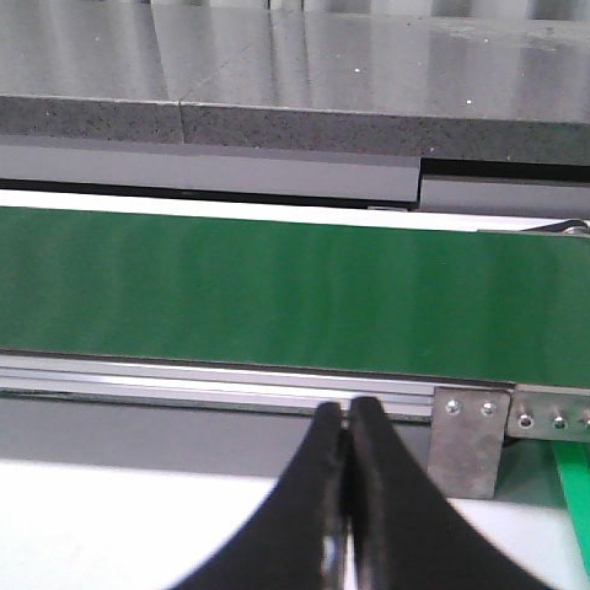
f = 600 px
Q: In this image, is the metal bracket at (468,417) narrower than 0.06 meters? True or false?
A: true
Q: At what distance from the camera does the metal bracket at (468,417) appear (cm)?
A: 27.5 centimeters
